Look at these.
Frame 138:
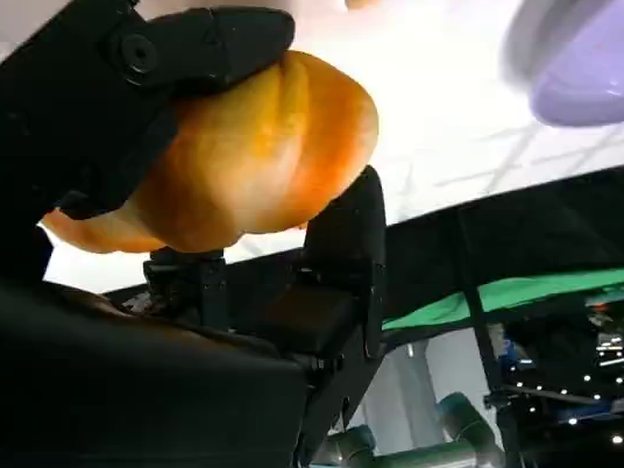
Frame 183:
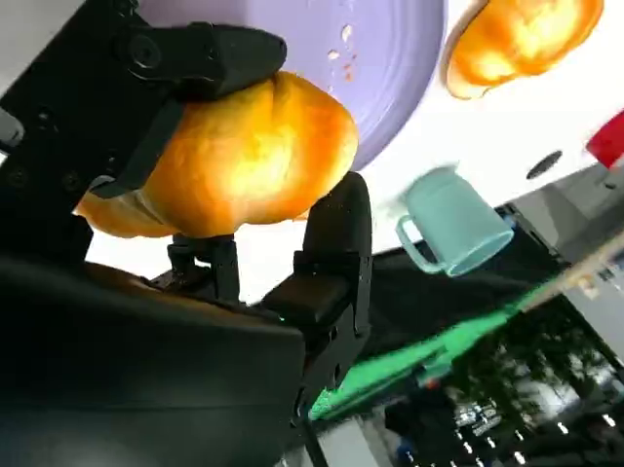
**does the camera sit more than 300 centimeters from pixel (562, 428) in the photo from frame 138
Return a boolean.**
True

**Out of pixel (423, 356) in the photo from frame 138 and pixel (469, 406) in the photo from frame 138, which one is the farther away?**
Pixel (423, 356) in the photo from frame 138

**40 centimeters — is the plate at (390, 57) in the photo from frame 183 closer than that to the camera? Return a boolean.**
True

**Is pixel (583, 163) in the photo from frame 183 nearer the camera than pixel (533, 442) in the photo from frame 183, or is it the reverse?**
Pixel (583, 163) in the photo from frame 183

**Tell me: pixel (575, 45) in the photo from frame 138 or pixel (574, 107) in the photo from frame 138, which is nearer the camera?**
Pixel (575, 45) in the photo from frame 138

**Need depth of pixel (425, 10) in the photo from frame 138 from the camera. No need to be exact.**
20 centimeters

